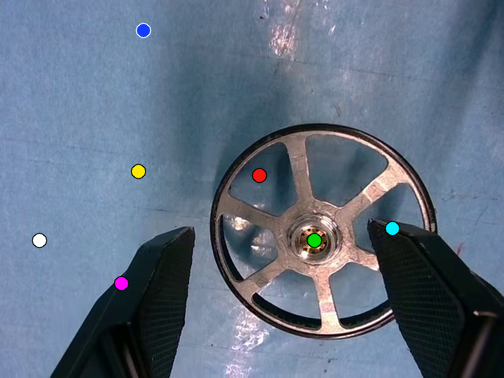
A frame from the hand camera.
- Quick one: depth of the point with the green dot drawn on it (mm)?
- about 110 mm
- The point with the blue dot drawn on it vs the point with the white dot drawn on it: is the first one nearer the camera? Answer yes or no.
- yes
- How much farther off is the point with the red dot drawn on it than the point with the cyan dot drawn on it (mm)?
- about 37 mm
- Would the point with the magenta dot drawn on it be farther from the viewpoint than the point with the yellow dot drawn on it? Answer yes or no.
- no
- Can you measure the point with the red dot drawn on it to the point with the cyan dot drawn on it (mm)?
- about 58 mm
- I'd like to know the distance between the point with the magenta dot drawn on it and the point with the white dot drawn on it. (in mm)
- about 99 mm
